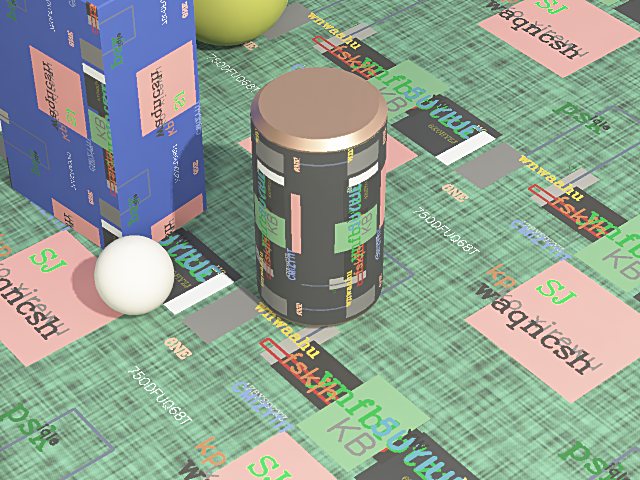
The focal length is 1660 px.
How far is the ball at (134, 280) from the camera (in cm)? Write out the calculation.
Physical span ≈ 4.0 cm
Opposite edges: (134, 235), (134, 314)
Span in the image = 314 - 235 = 79 px
Depth = focal length * physical span / span in the image = 1660 * 4.0 / 79 = 84.1 cm
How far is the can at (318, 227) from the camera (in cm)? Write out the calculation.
Physical span ≈ 13.2 cm
Opposite edges: (318, 67), (318, 325)
Span in the image = 325 - 67 = 258 px
Depth = focal length * physical span / span in the image = 1660 * 13.2 / 258 = 84.9 cm
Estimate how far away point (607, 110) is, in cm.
99.0
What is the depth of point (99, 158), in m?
0.85
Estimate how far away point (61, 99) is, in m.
0.85
